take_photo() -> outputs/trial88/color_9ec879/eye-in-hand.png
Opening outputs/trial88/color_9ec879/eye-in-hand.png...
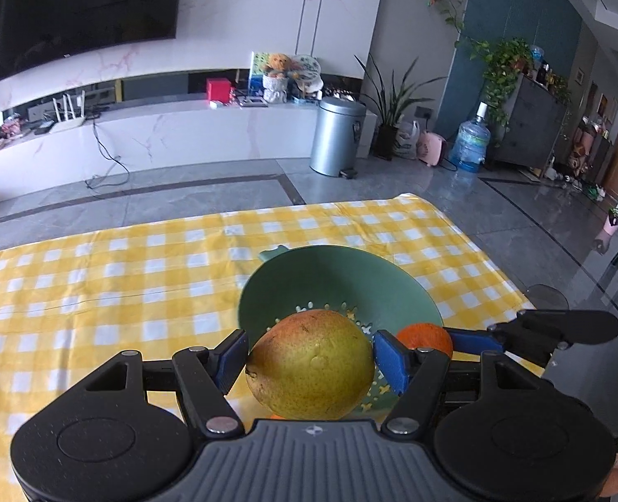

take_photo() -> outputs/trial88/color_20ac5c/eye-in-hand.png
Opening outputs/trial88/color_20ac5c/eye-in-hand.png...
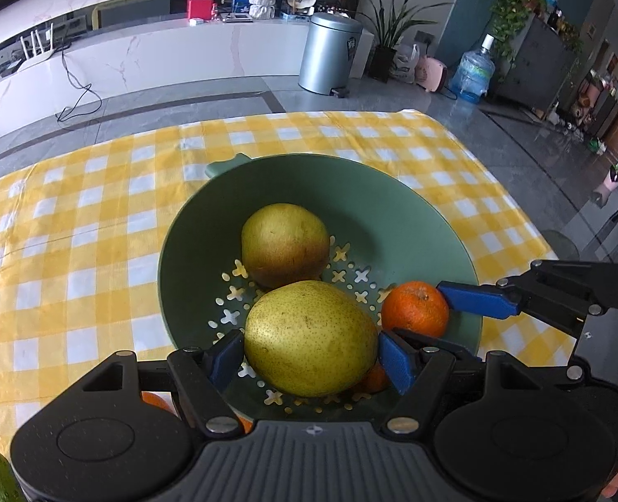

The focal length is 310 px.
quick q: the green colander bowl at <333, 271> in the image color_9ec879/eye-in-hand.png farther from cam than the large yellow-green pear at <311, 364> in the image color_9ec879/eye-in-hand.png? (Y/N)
Y

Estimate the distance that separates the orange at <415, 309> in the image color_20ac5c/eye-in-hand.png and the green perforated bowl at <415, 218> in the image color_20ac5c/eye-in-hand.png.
0.09 metres

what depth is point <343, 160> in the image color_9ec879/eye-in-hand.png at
1.60 metres

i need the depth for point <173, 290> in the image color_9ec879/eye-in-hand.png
0.37 metres

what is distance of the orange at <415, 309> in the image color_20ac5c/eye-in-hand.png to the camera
0.17 metres

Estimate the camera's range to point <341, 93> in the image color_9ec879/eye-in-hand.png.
1.76 metres

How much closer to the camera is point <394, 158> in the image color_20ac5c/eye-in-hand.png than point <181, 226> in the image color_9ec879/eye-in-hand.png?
0.07 metres

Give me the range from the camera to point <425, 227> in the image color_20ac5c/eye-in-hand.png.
0.23 metres

